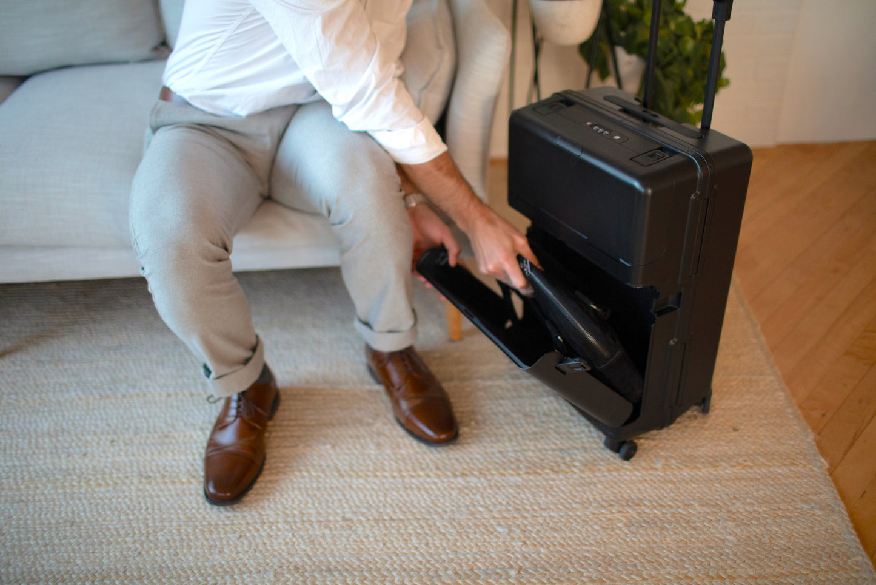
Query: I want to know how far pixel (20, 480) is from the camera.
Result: ~5.1ft
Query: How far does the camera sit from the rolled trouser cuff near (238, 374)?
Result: ~5.0ft
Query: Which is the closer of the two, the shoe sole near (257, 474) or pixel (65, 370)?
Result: the shoe sole near (257, 474)
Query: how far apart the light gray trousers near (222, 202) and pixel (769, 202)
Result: ~4.6ft
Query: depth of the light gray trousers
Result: ~4.8ft
